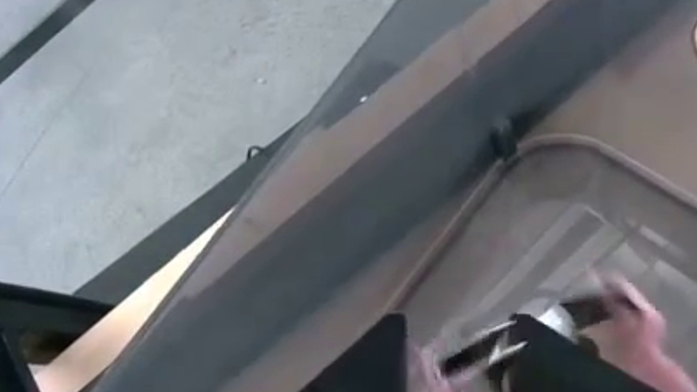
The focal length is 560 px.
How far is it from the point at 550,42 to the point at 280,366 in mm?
119

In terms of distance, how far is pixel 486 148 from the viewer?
0.162m

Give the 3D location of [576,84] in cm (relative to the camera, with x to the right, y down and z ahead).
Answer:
(6.8, -3.3, 16.3)

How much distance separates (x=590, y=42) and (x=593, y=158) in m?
0.033

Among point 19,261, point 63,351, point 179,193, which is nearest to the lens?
point 63,351

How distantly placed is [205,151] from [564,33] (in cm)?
123.3

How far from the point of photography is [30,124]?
155.6cm

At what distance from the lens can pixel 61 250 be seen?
4.526ft

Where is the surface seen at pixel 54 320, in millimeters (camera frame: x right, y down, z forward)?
(-108, 46, 216)

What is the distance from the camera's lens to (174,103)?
1410mm

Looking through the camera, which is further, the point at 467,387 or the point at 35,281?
the point at 35,281

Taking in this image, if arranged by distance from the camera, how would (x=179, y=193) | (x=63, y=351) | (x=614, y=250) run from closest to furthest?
(x=614, y=250), (x=63, y=351), (x=179, y=193)

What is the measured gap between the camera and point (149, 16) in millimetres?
1532

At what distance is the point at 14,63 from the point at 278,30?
2.594 ft

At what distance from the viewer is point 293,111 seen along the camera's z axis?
1276 millimetres

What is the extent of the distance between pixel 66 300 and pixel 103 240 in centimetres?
120.0

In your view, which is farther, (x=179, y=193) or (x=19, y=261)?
(x=19, y=261)

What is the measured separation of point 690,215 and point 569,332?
46mm

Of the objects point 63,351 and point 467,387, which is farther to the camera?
point 63,351

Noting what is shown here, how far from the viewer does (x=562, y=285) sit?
0.147 metres

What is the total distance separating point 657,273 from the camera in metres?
0.140

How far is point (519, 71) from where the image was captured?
15.4cm

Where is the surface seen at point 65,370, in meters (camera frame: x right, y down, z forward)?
(-0.098, 0.061, 0.201)
